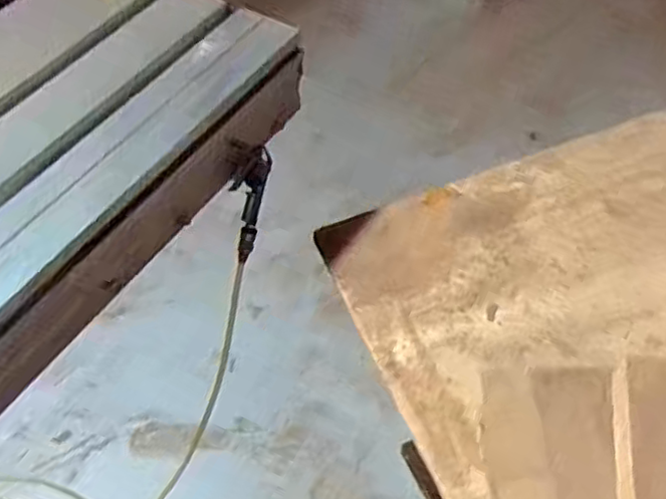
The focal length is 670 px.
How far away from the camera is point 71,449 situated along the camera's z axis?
149.0 centimetres

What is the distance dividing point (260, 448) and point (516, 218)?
83.8cm

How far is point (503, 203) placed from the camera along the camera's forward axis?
906 mm

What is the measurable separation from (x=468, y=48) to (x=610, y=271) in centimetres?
142.3

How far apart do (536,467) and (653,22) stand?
6.626 ft

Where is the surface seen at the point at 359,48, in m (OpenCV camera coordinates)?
(0.083, -0.598, 2.021)

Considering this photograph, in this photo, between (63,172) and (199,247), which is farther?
(199,247)

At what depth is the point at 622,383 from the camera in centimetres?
64.8

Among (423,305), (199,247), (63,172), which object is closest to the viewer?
(63,172)

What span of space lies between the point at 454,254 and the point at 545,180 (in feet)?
0.611

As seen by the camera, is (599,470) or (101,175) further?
(101,175)

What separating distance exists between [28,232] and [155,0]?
0.407 metres

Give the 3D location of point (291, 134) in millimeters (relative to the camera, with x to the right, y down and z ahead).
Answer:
(-109, -320, 1897)

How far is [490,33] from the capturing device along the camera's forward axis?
211.0 cm

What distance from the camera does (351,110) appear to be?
78.37 inches

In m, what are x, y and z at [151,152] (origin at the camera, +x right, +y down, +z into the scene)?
(-0.206, -0.111, 0.796)

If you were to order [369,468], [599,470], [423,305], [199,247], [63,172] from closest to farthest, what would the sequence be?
[599,470]
[63,172]
[423,305]
[369,468]
[199,247]

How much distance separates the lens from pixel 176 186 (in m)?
0.811

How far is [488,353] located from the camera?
0.773 metres

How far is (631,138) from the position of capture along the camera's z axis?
3.156 ft

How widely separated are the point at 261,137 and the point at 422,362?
0.381 metres

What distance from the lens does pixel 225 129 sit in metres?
0.850
